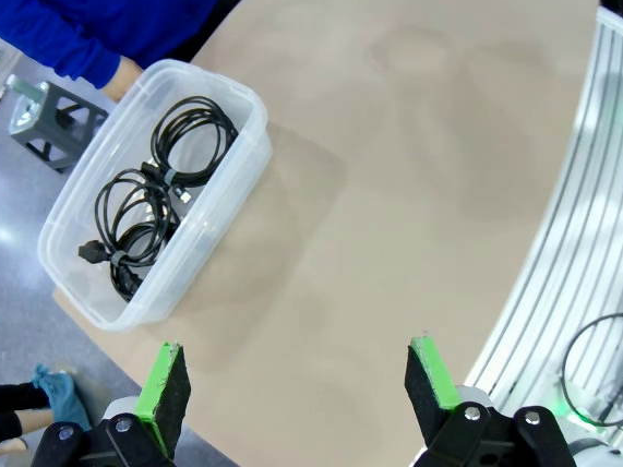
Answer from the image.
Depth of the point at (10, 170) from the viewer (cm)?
196.3 centimetres

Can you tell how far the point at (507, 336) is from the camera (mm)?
545 millimetres

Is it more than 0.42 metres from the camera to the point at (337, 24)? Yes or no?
yes

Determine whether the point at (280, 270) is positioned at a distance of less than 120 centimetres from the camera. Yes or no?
yes

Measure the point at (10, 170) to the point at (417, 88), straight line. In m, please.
2.511 metres

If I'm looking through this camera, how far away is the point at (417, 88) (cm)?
52.2 centimetres

